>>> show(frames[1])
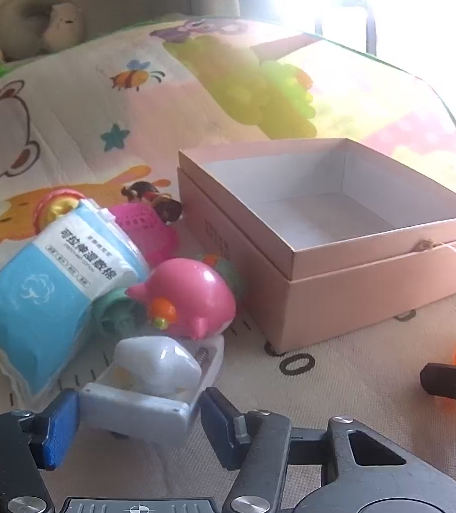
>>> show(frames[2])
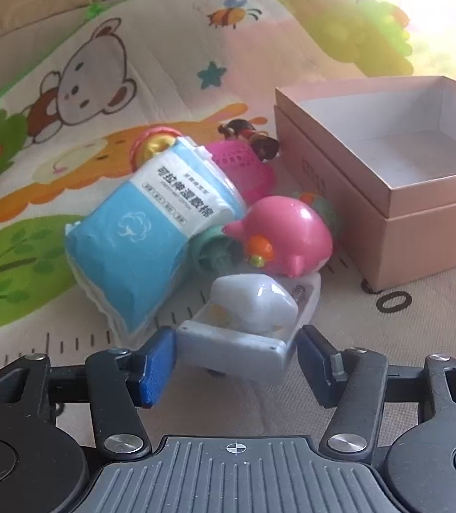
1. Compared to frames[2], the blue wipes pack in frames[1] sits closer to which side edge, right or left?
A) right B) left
B) left
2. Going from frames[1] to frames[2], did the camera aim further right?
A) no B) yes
A) no
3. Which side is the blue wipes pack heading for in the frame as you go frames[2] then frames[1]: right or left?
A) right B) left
B) left
